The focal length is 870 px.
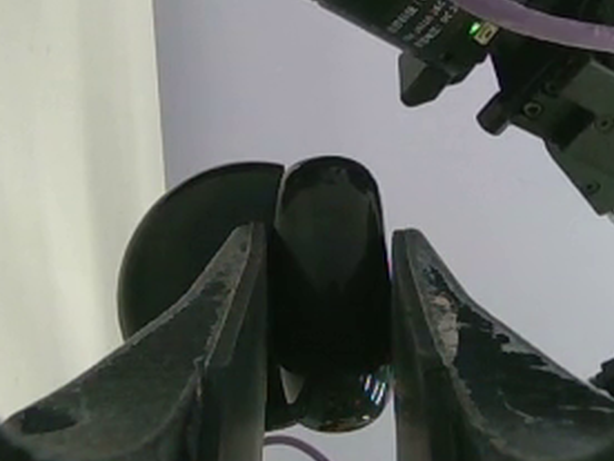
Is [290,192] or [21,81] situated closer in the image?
[290,192]

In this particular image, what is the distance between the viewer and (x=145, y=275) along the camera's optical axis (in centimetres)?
16.3

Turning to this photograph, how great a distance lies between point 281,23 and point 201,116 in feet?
0.38

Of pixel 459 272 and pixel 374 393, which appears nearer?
pixel 374 393

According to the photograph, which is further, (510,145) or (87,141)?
(510,145)

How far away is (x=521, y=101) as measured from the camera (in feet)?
0.85

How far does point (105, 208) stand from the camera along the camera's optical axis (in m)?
0.57

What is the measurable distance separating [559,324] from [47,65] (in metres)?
0.57

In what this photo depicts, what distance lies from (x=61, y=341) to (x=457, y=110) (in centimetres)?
44.8

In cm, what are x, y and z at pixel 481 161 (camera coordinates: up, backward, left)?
(6.5, -80.4, -16.3)

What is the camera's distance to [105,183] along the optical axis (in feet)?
1.86

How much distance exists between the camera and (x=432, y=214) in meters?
0.82

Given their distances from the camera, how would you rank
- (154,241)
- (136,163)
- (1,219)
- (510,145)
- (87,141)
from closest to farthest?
(154,241) < (1,219) < (87,141) < (136,163) < (510,145)

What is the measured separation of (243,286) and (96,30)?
46.5 centimetres

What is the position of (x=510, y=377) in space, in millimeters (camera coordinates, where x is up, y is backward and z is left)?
(-14, -87, -20)

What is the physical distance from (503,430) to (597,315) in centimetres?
81.5

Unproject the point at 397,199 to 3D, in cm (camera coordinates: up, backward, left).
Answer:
(3.1, -81.8, -8.5)

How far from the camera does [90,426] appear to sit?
75 millimetres

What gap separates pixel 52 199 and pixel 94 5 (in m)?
0.15

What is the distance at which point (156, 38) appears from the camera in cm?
78.6

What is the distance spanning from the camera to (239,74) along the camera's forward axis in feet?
2.60

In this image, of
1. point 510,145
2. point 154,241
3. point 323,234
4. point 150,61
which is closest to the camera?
point 323,234

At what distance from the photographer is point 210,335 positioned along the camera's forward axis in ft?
0.33
